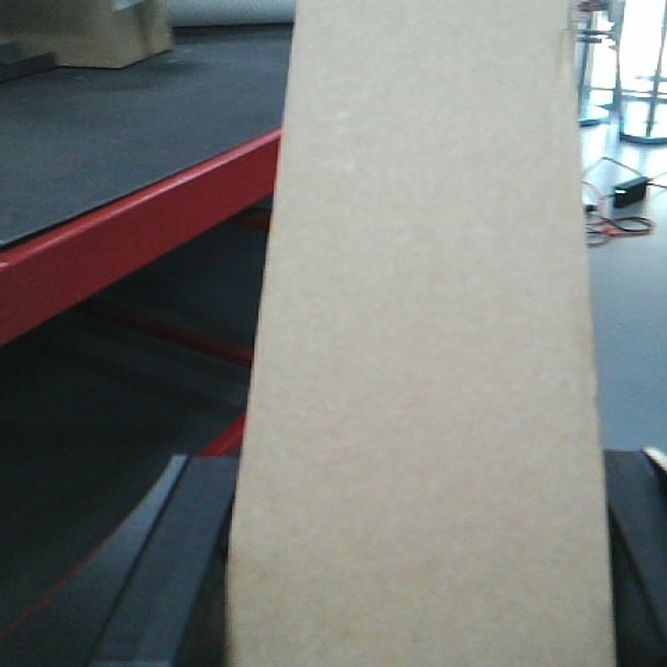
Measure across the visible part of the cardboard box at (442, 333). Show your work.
Actual size ≈ 4.4 cm
Edges: (257, 333), (592, 333)
Size in the image = 592 - 257 = 335 px
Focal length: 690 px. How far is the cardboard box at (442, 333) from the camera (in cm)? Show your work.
Distance = focal length × actual size / size in the image = 690 × 4.4 / 335 = 9.1 cm
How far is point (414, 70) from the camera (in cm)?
10.5
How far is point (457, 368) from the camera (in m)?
0.09
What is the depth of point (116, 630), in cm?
7.0
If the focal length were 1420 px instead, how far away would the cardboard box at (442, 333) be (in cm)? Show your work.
Distance = focal length × actual size / size in the image = 1420 × 4.4 / 335 = 18.7 cm
